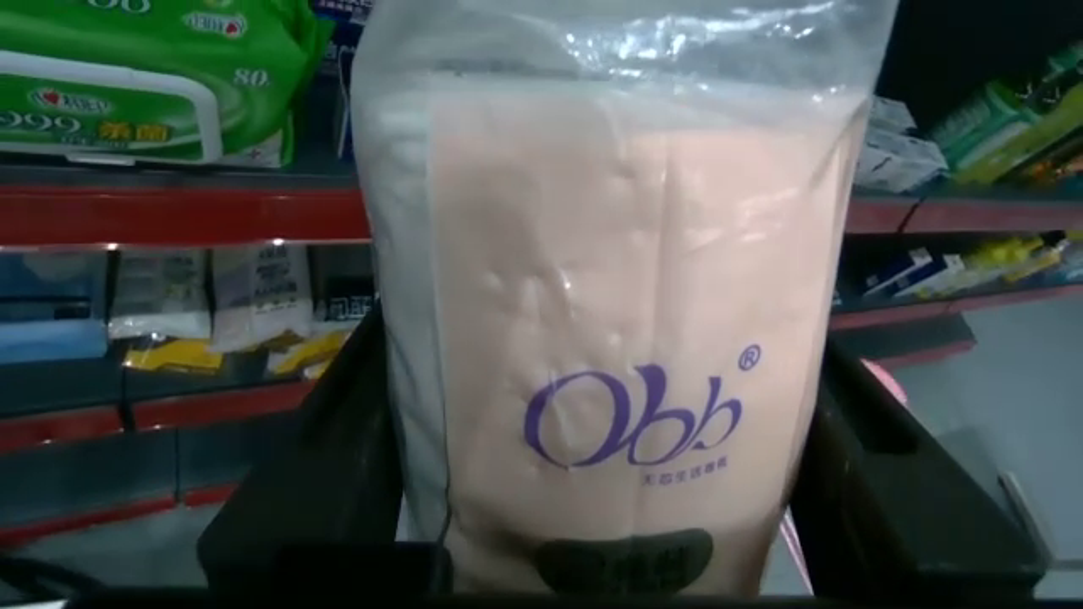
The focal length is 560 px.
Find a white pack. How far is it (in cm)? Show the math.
Pixel: (261, 271)
Edge pixels: (215, 298), (310, 298)
Apparent size = 310 − 215 = 95 px
True size ≈ 11.5 cm
Depth = focal length × true size / apparent size = 560 × 11.5 / 95 = 67.8 cm
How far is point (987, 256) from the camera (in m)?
1.121
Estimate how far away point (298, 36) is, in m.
0.281
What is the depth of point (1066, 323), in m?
2.295
